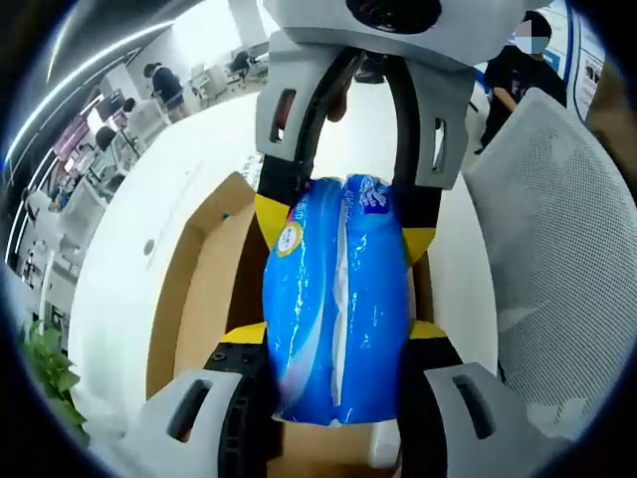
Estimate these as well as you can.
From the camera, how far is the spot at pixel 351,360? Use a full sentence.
In this image, the depth of the spot at pixel 351,360 is roughly 71 mm.
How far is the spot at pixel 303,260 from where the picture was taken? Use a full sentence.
Seen from the camera, the spot at pixel 303,260 lies at a depth of 95 mm.
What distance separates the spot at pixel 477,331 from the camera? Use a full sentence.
Looking through the camera, the spot at pixel 477,331 is about 179 mm away.
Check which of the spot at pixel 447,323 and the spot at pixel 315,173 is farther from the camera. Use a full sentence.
Depth comparison of the spot at pixel 447,323 and the spot at pixel 315,173: the farther is the spot at pixel 315,173.
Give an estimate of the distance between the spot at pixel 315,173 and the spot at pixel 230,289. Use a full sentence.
The distance from the spot at pixel 315,173 to the spot at pixel 230,289 is 240 mm.
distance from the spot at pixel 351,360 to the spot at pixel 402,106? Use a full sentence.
As the crow flies, the spot at pixel 351,360 to the spot at pixel 402,106 is 112 mm.
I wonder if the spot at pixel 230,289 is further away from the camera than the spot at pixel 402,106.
Yes
